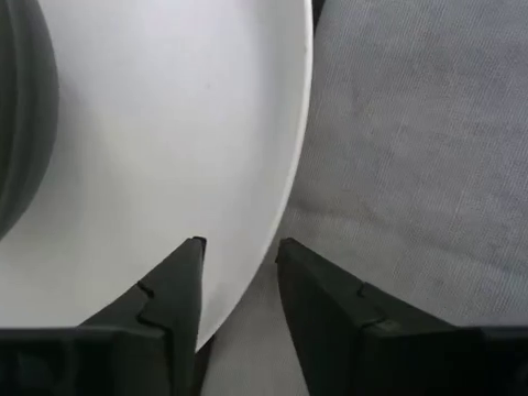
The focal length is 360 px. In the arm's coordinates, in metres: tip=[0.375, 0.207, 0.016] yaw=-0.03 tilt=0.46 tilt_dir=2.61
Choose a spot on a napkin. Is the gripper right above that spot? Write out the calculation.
Napkin: at (436, 165)
Going straight down, the gripper lands at: (251, 255)
Offset right in the image ≈ 0.050 m
Offset up in the image ≈ 0.029 m
Image right, in the arm's axes = (cos(yaw), sin(yaw)) = (cos(-0.03), sin(-0.03)) = (1.000, -0.030)
Image up, in the arm's axes = (-sin(yaw), cos(yaw)) = (0.030, 1.000)
Move = offset right · image right + offset up · image up = 0.050 · (1.000, -0.030) + 0.029 · (0.030, 1.000) = (0.051, 0.028) m
Target = tip + move = (0.375, 0.207) + (0.051, 0.028) = (0.426, 0.235) m
Distance to move = √(0.051² + 0.028²) = 0.058 m
Lined up (within 0.02 m)? 0.058 ≥ 0.02, so no
